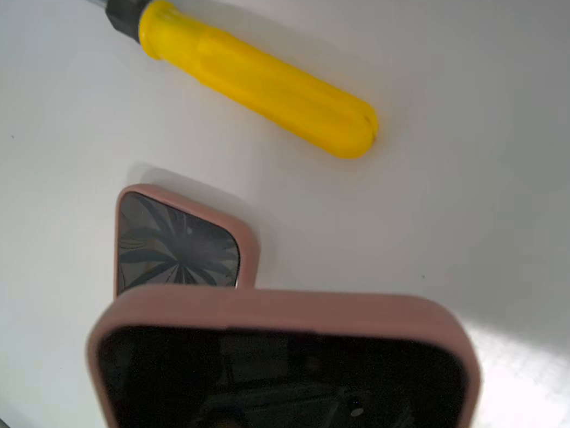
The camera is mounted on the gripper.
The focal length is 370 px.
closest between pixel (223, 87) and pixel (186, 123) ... Pixel (223, 87).
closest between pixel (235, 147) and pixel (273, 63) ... Pixel (273, 63).
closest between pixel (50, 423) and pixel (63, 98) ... Pixel (63, 98).
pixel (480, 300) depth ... 0.119 m.
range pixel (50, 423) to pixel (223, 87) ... 0.282 m.
